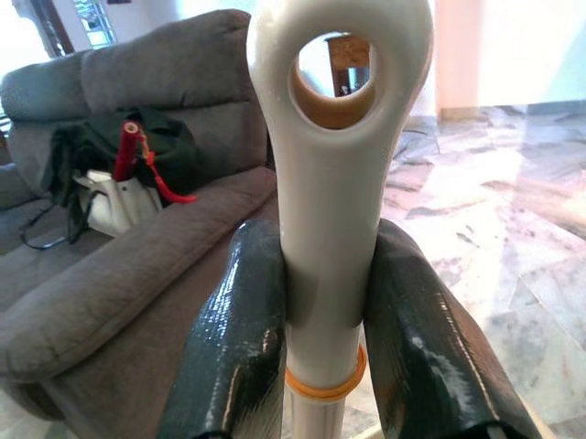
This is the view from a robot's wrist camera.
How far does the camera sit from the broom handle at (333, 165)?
Approx. 63 millimetres
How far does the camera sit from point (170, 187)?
Approx. 862 millimetres
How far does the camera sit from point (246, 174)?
Approx. 909 millimetres
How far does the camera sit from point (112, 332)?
Approx. 608 millimetres
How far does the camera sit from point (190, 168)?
Approx. 863 millimetres
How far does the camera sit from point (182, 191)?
Approx. 875 millimetres
